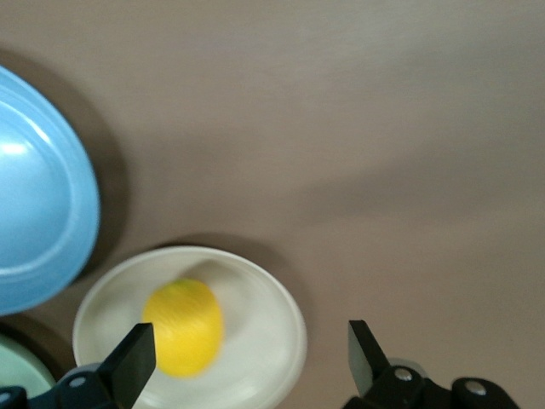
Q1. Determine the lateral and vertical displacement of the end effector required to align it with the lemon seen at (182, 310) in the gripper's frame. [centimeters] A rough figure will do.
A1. 6 left and 3 down

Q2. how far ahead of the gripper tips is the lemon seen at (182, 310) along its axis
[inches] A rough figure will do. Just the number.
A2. 3

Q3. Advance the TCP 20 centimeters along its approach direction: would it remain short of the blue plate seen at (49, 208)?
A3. Nope

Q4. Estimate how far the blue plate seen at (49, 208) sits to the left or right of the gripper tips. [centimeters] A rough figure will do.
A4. 16 left

